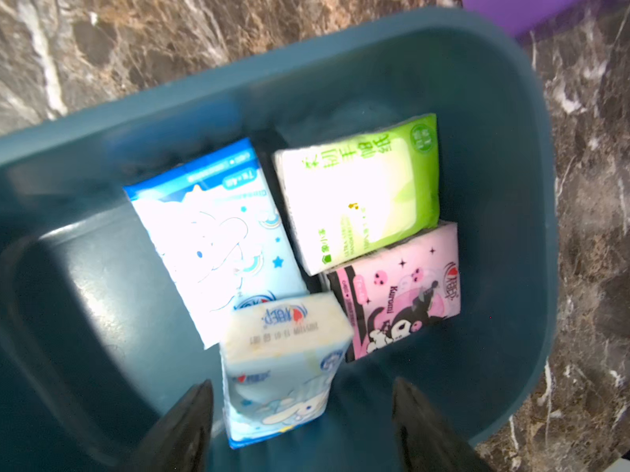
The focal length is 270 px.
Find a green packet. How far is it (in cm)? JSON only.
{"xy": [358, 192], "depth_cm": 11.4}
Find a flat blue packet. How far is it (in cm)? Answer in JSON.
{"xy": [211, 229], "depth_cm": 11.0}
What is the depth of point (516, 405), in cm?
12.1
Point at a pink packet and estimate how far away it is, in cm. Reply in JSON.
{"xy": [399, 293], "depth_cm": 13.0}
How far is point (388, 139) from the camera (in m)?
0.11
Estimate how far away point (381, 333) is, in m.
0.14
